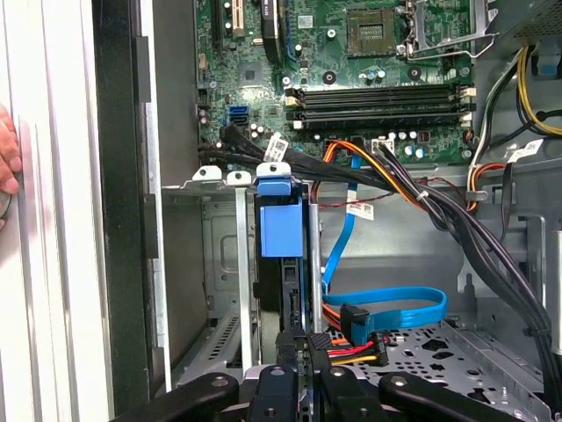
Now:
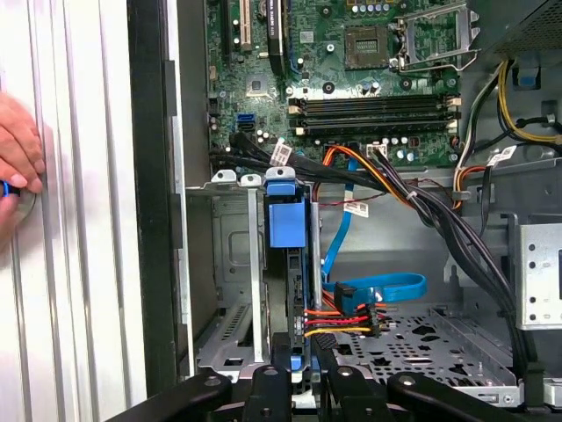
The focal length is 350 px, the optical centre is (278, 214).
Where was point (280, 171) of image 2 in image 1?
[273, 168]
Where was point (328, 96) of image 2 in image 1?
[329, 86]
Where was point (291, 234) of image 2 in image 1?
[286, 240]
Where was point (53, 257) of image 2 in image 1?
[30, 264]
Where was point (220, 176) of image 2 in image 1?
[203, 173]
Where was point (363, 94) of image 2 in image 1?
[368, 84]
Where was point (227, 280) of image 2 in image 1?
[219, 289]
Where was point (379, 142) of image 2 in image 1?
[385, 137]
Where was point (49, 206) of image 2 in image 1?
[26, 208]
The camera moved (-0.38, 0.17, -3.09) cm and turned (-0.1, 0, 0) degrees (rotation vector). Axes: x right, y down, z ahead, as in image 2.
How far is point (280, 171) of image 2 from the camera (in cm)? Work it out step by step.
In image 1: (273, 168)
Lens distortion: small
Without the rotation = (273, 168) rotated by (0.1, 0, 0) degrees = (273, 167)
Shift in x = 273 - 280 = -7 px, too small to triangulate
Depth ≈ 21.0 cm
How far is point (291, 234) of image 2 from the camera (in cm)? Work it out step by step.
In image 1: (286, 240)
Lens distortion: small
Without the rotation = (286, 240) rotated by (0.1, 0, 0) degrees = (286, 239)
Shift in x = 286 - 291 = -5 px, too small to triangulate
Depth ≈ 21.0 cm
